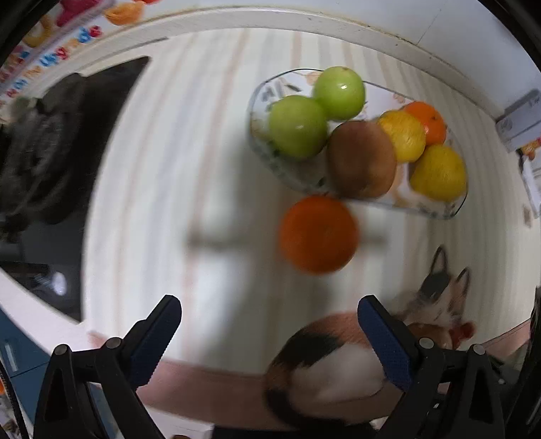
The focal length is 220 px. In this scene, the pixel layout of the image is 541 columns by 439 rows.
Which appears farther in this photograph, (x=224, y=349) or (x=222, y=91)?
(x=222, y=91)

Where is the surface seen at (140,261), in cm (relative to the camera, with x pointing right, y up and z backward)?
(-13.1, -4.1, -18.9)

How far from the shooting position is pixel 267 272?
0.193 meters

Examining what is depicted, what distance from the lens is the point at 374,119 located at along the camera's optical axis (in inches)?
8.69

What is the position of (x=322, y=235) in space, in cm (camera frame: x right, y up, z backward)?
(3.6, -1.1, -15.1)

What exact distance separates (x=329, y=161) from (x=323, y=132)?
0.026 m

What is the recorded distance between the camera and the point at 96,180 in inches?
7.93

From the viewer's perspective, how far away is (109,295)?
18.0cm

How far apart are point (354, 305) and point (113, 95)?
16.46 inches

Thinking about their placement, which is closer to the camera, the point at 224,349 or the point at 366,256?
the point at 224,349

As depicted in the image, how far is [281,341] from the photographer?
0.597 ft

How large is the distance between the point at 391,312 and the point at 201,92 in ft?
1.089

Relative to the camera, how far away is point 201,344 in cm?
17.8

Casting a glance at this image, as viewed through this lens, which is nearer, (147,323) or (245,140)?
(147,323)

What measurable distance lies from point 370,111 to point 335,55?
12.1 cm

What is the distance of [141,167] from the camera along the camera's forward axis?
0.207 metres

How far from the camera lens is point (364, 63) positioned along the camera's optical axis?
250 millimetres

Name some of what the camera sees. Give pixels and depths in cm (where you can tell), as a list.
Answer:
- white box [524, 121]
- wall sticker [56, 45]
- loose orange [318, 233]: 15.2 cm
